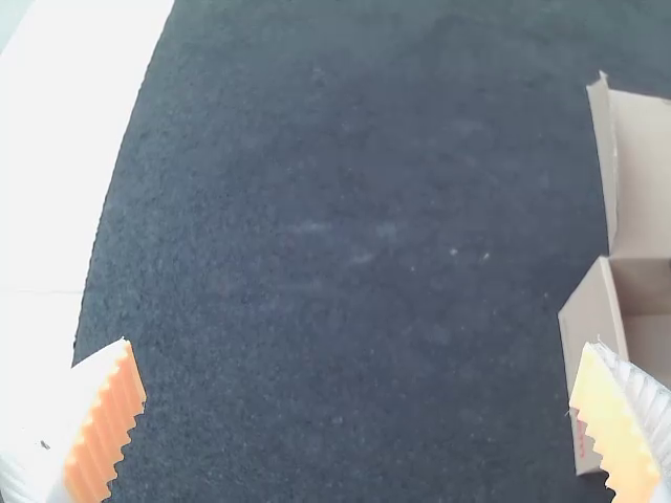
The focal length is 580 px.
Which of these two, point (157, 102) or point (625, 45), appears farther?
point (625, 45)

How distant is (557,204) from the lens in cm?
47.2

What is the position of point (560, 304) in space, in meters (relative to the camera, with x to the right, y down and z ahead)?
(0.153, 0.033, 0.423)

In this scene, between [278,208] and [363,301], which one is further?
[278,208]

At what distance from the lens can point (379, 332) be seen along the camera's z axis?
15.96 inches

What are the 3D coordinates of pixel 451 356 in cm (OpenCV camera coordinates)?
(6.3, 6.7, 39.9)

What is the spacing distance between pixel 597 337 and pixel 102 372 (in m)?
0.316

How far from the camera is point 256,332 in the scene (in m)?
0.400

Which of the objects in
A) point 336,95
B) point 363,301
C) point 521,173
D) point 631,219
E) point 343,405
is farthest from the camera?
point 336,95

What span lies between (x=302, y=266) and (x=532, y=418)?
0.201m

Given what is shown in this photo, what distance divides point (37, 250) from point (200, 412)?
215 mm

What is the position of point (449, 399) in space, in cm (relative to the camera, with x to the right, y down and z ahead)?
(6.0, 9.4, 38.3)

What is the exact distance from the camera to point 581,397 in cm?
12.6

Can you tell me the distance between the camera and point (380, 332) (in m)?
0.405

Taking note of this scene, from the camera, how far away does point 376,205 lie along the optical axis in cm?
46.0

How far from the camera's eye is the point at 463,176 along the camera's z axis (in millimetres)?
481

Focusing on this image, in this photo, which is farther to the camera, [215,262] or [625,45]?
[625,45]

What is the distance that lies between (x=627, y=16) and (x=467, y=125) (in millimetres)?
382

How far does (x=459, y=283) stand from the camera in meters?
0.429

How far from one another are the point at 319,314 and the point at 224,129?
0.201m

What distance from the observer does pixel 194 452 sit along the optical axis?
35.4 centimetres

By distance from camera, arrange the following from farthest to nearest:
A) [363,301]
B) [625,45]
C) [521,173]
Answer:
[625,45] > [521,173] > [363,301]

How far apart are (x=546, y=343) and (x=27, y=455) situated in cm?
38.1
